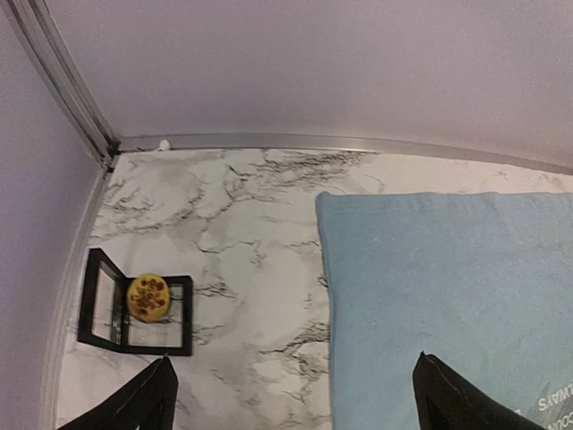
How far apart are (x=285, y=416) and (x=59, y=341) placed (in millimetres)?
232

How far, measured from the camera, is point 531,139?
313 millimetres

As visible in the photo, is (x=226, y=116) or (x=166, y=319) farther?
(x=226, y=116)

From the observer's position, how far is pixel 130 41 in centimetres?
24.3

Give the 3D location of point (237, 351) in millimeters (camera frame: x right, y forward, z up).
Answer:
(-44, 228, -106)

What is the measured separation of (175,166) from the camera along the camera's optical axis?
32.2 centimetres

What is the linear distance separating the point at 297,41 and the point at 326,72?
0.04 meters

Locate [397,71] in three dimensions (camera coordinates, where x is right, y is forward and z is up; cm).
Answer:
(10.7, 26.9, 15.2)

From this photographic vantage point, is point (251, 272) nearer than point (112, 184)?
Yes

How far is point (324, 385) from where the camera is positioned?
0.21 meters

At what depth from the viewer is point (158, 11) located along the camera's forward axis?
0.715 ft

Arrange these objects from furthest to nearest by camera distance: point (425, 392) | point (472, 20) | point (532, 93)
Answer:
point (532, 93) > point (472, 20) > point (425, 392)

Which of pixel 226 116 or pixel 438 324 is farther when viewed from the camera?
pixel 226 116

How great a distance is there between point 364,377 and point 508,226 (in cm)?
22.5

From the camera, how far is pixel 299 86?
0.975 ft

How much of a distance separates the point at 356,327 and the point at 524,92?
1.051ft

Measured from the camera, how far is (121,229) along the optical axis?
284 millimetres

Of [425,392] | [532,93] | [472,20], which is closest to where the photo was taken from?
[425,392]

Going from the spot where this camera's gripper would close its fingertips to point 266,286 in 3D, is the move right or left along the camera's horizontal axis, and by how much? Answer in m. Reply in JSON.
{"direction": "left", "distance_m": 0.023}

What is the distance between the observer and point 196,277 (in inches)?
10.23

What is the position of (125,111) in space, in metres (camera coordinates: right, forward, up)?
(-0.212, 0.328, 0.139)

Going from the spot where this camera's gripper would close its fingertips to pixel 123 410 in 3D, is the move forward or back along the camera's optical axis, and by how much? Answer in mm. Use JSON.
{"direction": "back", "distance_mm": 33}

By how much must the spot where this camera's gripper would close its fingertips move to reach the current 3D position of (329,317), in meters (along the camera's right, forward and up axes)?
(0.030, 0.148, -0.027)

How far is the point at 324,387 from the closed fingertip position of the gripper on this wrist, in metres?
0.14

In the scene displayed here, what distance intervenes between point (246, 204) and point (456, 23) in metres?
0.27

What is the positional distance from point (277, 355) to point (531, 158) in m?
0.42

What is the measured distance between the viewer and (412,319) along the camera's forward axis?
0.23 meters
